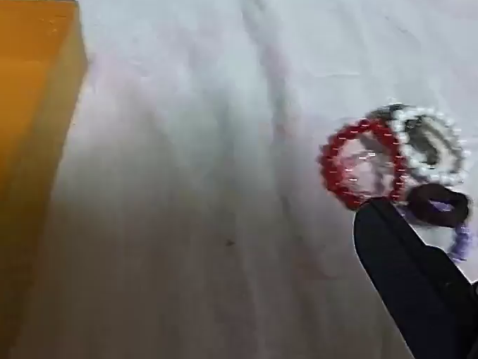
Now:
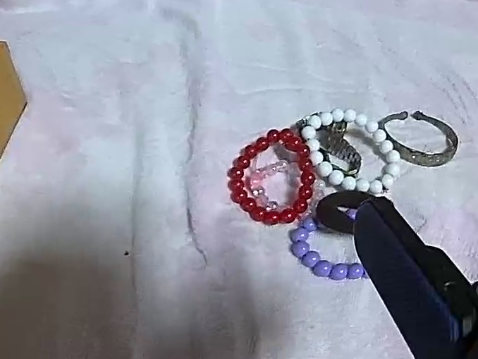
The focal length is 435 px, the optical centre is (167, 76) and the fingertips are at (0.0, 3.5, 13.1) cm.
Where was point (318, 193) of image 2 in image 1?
[406, 185]
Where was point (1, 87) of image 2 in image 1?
[76, 52]
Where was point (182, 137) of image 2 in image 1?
[264, 117]
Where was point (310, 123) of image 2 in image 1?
[395, 115]
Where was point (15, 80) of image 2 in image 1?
[81, 43]
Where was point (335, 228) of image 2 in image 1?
[426, 219]
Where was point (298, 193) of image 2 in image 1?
[390, 184]
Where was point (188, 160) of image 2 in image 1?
[274, 143]
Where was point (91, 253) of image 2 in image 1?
[191, 241]
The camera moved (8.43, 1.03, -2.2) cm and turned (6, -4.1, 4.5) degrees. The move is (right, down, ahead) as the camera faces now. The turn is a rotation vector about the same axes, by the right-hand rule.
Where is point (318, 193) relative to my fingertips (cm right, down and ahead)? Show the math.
In image 1: (406, 185)
Lens distortion: too large to triangulate
Estimated depth ≈ 25.5 cm
Right of the camera ≈ 9.5 cm
Down from the camera ≈ 7.4 cm
Offset = (right, down, depth) - fingertips = (9.5, 7.4, 25.5) - (0.0, 3.5, 13.1) = (9.5, 3.9, 12.4) cm
Between the fingers? no
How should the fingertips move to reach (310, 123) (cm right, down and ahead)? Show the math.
In image 1: (395, 115)
Lens distortion: too large to triangulate
Estimated depth ≈ 27.8 cm
Right of the camera ≈ 9.5 cm
Down from the camera ≈ 3.1 cm
Offset = (right, down, depth) - fingertips = (9.5, 3.1, 27.8) - (0.0, 3.5, 13.1) = (9.5, -0.4, 14.7) cm
Between the fingers? no
